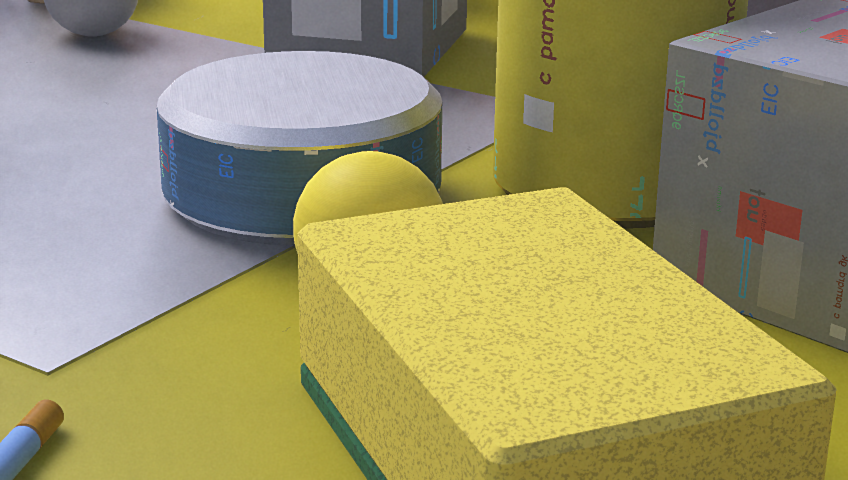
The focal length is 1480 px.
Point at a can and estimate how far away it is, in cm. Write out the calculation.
Pixel: (285, 133)
Edges: (159, 148), (441, 148)
Size in the image = 441 - 159 = 282 px
Physical size ≈ 8.2 cm
Distance from the camera = focal length × physical size / size in the image = 1480 × 8.2 / 282 = 43.0 cm
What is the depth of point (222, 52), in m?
0.60
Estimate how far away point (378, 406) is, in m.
0.29
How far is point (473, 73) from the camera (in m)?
0.58
